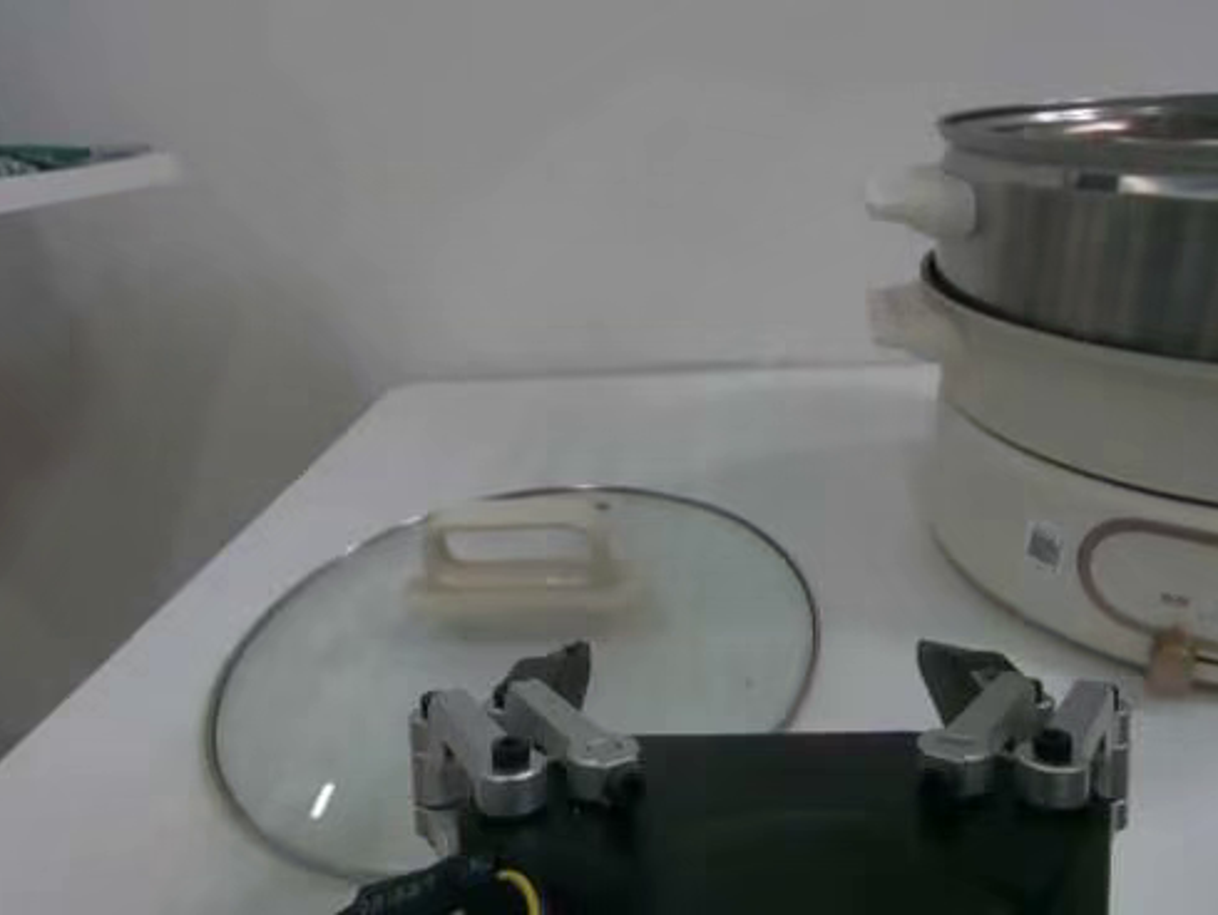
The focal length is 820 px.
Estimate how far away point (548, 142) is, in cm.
66.0
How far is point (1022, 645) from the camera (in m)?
0.380
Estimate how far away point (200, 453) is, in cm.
78.9
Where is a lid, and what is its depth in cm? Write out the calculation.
Position in the image: (411, 617)
Edge pixels: (214, 770), (782, 552)
Span in pixels = √((782 − 214)² + (770 − 552)²) = 608 px
Real span ≈ 28.3 cm
Distance from the camera = focal length × real span ÷ span in pixels = 820 × 28.3 ÷ 608 = 38.2 cm
